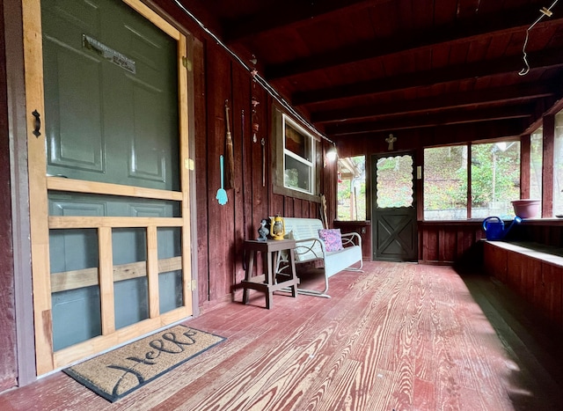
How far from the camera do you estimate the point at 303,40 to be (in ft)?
8.97

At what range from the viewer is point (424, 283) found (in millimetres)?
3262

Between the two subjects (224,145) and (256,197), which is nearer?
(224,145)

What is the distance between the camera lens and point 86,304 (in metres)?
1.56

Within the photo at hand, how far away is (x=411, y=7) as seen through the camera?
2266 millimetres

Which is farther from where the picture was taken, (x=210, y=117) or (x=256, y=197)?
(x=256, y=197)

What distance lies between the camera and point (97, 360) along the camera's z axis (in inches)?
58.2

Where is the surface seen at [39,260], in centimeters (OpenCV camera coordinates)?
(-120, 27, 131)

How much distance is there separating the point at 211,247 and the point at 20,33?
1745 millimetres

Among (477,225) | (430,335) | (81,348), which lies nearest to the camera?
(81,348)

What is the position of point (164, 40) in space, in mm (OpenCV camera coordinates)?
(-905, -1285, 2059)

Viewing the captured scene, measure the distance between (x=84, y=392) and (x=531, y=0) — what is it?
157 inches

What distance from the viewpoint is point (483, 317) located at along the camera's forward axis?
212 centimetres

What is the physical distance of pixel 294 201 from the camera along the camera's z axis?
3912mm

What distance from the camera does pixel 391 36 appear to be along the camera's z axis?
2.63 meters

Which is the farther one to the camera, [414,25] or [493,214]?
[493,214]

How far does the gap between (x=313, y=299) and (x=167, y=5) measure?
275cm

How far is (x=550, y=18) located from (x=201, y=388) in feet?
11.9

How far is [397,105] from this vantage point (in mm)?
4160

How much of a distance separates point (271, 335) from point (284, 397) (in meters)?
0.63

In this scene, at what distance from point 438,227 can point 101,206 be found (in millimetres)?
4997

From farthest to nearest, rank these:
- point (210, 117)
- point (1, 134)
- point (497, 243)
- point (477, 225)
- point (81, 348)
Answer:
1. point (477, 225)
2. point (497, 243)
3. point (210, 117)
4. point (81, 348)
5. point (1, 134)

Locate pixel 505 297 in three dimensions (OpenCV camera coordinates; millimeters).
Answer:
(2313, 945, 2738)
